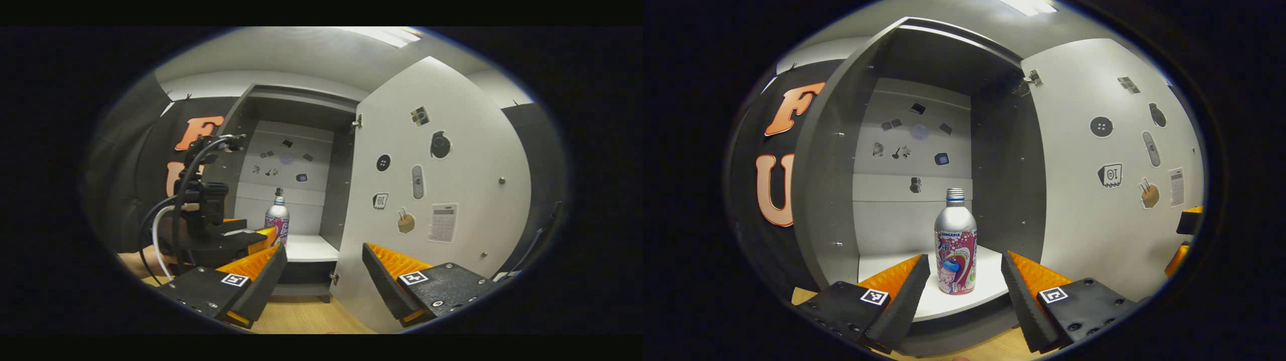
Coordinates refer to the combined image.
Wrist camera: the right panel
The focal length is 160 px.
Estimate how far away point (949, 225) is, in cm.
22.8
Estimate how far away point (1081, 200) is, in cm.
22.3
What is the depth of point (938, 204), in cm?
47.0
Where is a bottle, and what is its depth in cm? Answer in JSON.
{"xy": [956, 243], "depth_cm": 22.0}
